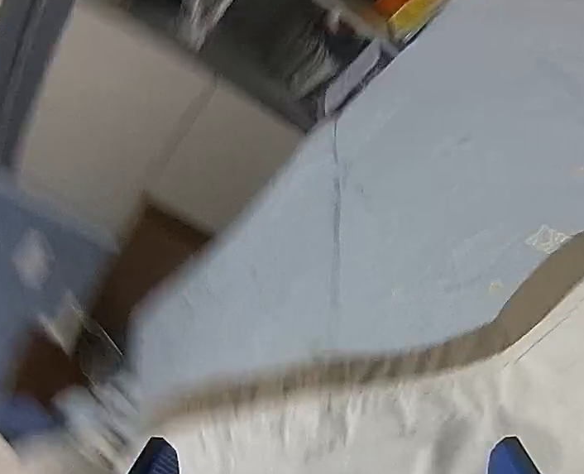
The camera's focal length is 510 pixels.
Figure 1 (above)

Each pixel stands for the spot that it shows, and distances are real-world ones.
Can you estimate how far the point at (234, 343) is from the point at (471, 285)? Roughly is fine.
18 inches

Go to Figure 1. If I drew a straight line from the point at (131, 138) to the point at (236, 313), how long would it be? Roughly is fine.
42 inches

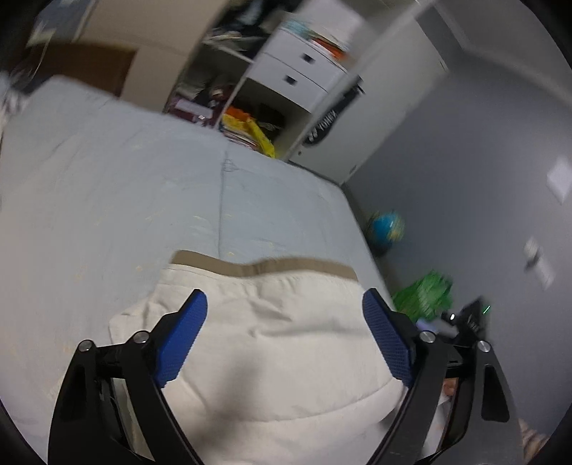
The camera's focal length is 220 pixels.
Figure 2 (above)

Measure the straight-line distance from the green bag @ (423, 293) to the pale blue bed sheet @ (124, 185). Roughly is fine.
65 inches

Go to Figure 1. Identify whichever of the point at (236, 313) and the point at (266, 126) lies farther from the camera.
the point at (266, 126)

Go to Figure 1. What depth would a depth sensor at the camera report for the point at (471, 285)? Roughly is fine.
15 inches

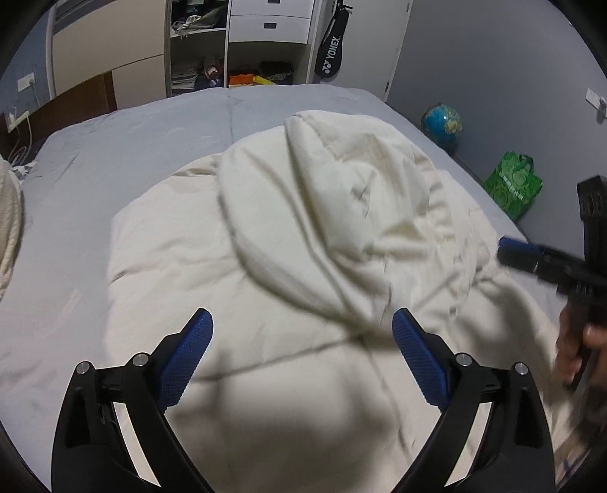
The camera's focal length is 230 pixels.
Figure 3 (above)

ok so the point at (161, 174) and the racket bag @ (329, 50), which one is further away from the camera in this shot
the racket bag @ (329, 50)

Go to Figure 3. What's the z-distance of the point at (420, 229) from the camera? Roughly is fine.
7 inches

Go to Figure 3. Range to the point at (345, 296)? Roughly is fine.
6 inches

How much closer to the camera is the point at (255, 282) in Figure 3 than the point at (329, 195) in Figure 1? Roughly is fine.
22 inches

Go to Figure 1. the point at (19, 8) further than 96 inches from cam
no

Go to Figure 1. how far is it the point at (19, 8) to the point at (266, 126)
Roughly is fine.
36 inches

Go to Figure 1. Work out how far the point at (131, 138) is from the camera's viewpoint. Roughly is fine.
66 inches

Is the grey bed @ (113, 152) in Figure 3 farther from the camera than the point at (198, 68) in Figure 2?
no

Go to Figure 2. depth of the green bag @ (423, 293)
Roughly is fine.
50 inches

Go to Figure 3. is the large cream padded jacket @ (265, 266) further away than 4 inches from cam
yes

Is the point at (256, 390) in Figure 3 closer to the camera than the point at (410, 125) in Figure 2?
yes

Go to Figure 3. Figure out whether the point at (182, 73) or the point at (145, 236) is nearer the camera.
the point at (145, 236)

